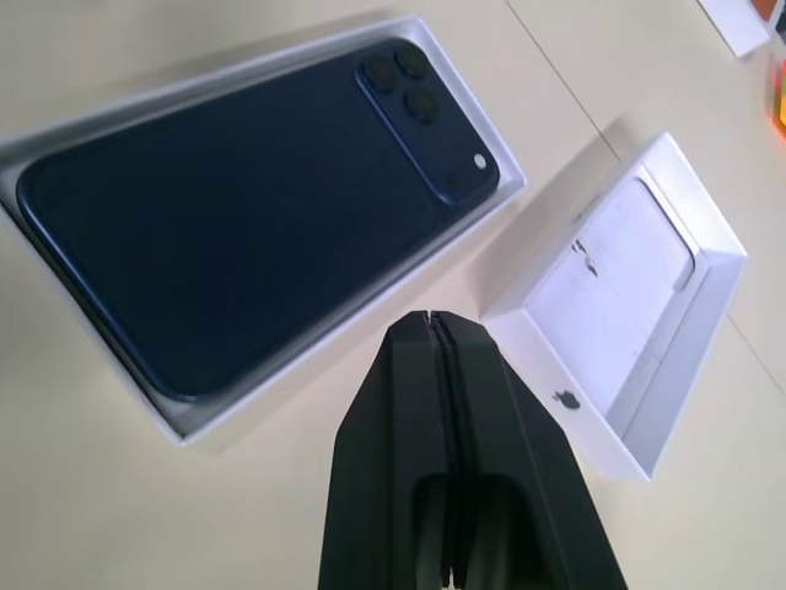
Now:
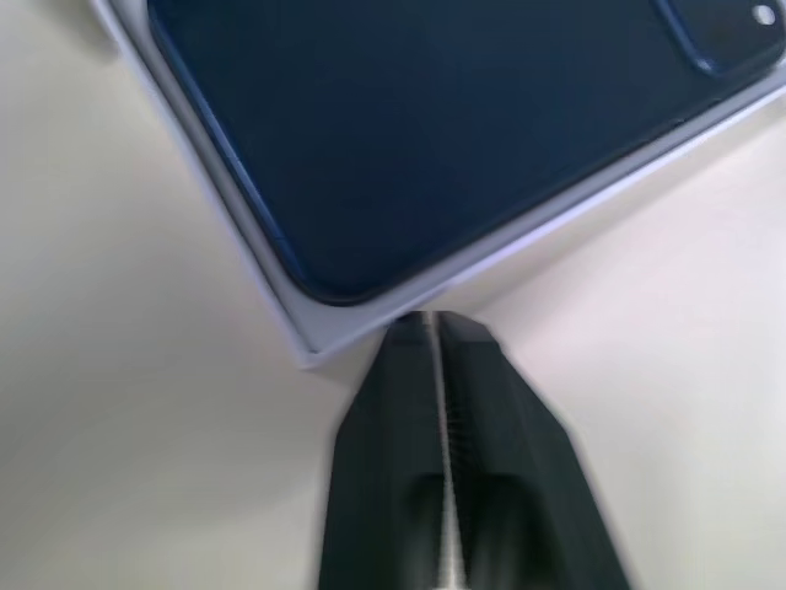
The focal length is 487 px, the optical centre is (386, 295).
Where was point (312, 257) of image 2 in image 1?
moved
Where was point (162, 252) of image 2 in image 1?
out of view
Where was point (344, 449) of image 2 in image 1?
on the gripper
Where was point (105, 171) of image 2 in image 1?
out of view
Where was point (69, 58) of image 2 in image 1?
out of view
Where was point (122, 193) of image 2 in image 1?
out of view
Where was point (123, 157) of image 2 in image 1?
out of view
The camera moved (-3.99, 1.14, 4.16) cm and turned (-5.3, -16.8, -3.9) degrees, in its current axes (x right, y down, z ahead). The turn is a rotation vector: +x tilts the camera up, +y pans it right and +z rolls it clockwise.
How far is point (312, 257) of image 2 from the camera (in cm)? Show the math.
Same point in image 1: it moved, so can't triangulate
Depth ~ 9.0 cm
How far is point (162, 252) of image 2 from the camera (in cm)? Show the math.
Same point in image 1: out of view, so can't triangulate
Depth ~ 9.3 cm
